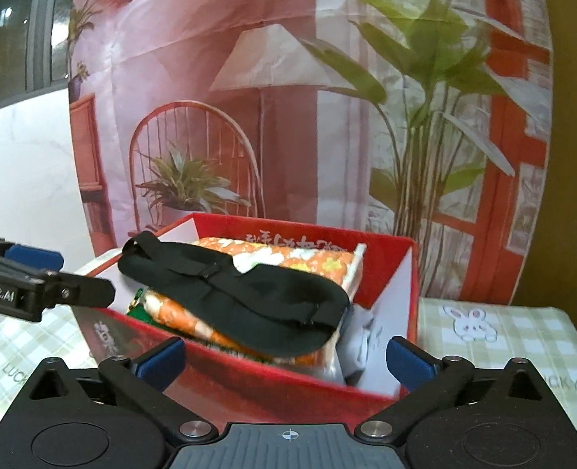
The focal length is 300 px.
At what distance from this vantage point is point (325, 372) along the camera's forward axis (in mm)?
206

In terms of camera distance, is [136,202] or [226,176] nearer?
[226,176]

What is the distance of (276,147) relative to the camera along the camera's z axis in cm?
55.7

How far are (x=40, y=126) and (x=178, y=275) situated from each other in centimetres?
110.0

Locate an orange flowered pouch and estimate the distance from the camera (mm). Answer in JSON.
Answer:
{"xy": [297, 259], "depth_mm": 300}

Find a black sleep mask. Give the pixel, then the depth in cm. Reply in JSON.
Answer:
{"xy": [239, 294], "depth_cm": 24.8}

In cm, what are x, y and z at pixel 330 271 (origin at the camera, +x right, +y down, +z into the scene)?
(3.8, 3.3, 27.3)

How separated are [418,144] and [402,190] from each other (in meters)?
0.08

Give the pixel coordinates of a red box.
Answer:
[408,267]

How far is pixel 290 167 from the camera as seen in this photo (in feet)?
1.84

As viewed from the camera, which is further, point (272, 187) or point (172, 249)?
point (272, 187)

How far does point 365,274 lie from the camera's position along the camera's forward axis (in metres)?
0.37

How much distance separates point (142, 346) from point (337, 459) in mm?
206

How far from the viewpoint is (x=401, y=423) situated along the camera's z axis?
0.179ft

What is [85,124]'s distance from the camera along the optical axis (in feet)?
2.54

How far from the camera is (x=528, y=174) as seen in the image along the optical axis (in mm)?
375

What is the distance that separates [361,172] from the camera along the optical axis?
50.6cm

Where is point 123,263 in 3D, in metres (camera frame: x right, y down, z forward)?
(-0.167, 0.026, 0.280)

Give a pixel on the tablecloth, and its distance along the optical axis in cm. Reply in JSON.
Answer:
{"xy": [507, 329], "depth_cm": 35.7}

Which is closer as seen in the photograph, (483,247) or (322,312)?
(322,312)

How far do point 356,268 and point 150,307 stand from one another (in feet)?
0.62
